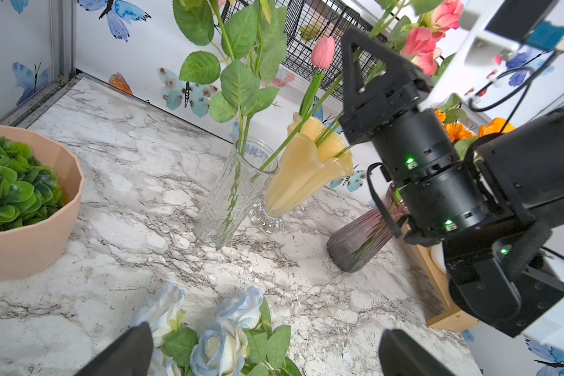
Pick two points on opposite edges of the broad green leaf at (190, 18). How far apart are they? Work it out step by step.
True size ≈ 3.7 cm
Endpoints: (175, 20), (212, 16)
Apparent size = √((212 − 175)² + (20 − 16)²) = 37 px
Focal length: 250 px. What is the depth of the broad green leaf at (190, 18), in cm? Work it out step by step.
Depth = focal length × true size ÷ apparent size = 250 × 3.7 ÷ 37 = 25.0 cm
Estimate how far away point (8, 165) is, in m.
0.251
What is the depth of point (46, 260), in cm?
29.6
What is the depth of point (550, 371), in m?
0.572
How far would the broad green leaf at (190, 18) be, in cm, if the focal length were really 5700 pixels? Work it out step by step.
Depth = focal length × true size ÷ apparent size = 5700 × 3.7 ÷ 37 = 570.0 cm
